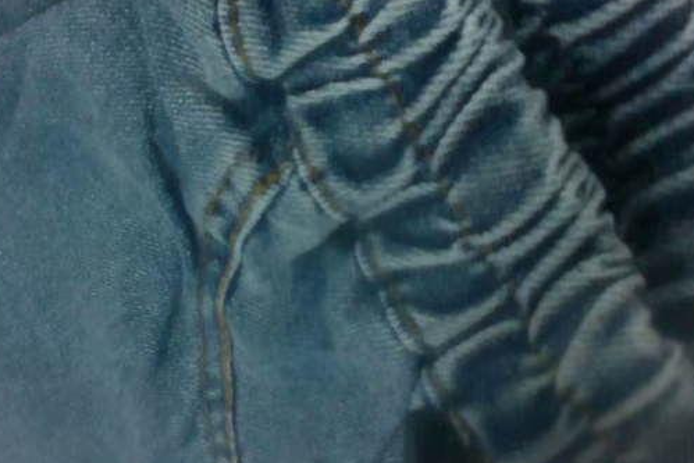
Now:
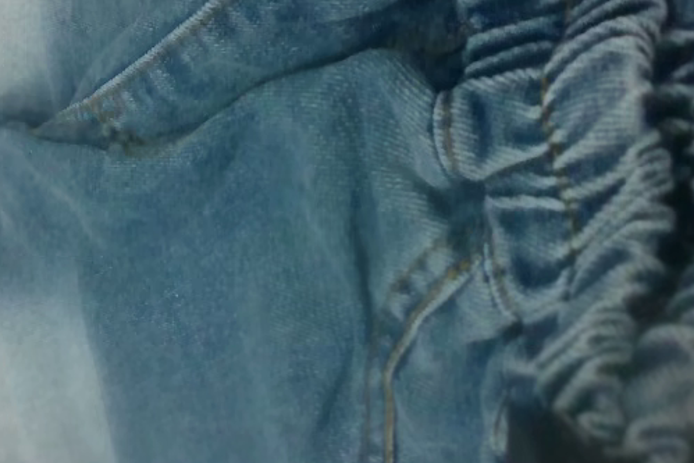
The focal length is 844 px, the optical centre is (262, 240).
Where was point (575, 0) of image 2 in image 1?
out of view
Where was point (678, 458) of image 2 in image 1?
on the gripper
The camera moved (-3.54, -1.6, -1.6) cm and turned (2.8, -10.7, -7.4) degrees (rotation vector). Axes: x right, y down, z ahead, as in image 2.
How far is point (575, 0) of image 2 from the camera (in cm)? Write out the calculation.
Match in image 1: out of view, so can't triangulate
Depth by eye ≈ 16.6 cm
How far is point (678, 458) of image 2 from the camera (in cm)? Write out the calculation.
Match in image 1: it moves with the camera, so can't triangulate
Depth by eye ≈ 11.2 cm
